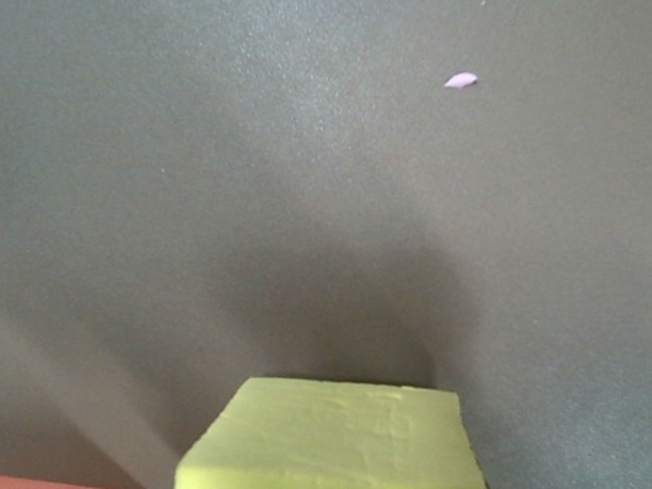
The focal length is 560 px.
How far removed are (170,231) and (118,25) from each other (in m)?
0.06

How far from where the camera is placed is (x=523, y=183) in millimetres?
164

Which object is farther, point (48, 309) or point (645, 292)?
point (48, 309)

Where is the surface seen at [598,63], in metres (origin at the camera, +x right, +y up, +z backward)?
(0.079, 0.053, -0.158)

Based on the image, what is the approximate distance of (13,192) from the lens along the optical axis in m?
0.18

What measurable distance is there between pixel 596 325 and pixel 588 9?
0.305 ft

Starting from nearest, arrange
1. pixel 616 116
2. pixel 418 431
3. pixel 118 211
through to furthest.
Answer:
pixel 418 431 < pixel 616 116 < pixel 118 211

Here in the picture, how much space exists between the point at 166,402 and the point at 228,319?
0.04 meters

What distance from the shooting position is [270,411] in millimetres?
135

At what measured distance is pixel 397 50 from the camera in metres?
0.17

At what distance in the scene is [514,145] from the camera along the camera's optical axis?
0.16 m

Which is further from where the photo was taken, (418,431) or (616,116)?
(616,116)

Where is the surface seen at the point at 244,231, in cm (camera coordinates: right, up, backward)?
(-2.5, 0.4, -17.6)

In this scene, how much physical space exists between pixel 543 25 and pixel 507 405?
114mm

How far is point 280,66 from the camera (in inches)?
6.69

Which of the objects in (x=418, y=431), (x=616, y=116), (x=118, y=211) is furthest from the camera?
(x=118, y=211)

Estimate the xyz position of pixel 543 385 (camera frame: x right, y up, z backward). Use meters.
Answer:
(0.068, -0.044, -0.168)

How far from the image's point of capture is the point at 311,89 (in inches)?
6.67

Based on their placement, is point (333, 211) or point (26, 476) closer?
point (333, 211)

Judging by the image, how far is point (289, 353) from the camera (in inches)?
7.00

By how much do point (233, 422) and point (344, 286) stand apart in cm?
5.9

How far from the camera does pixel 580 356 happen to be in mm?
166

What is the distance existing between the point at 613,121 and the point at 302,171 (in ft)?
0.30
